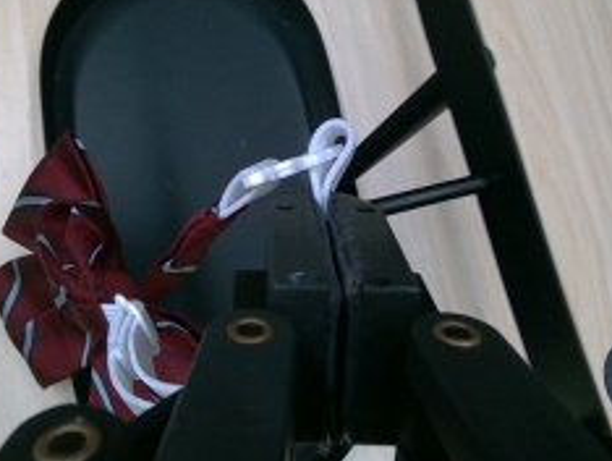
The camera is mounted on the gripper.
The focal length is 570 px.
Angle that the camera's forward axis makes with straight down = 17°
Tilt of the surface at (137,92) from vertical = 89°
